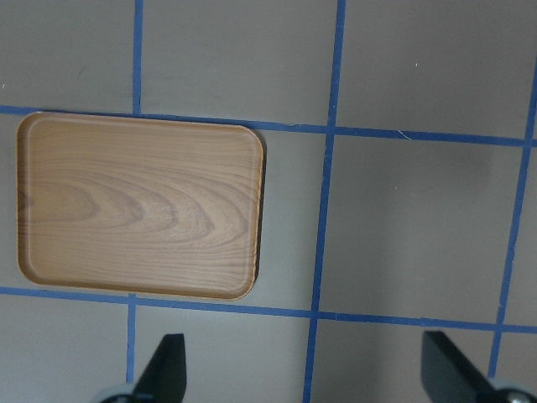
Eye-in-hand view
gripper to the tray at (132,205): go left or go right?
left
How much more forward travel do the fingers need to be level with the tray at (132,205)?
14 in
